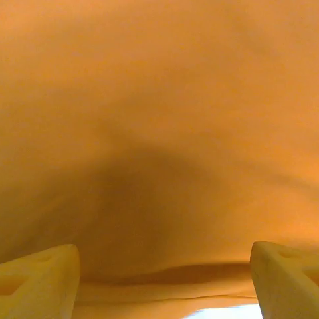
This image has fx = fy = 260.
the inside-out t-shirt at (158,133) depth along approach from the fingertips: 0.100 m
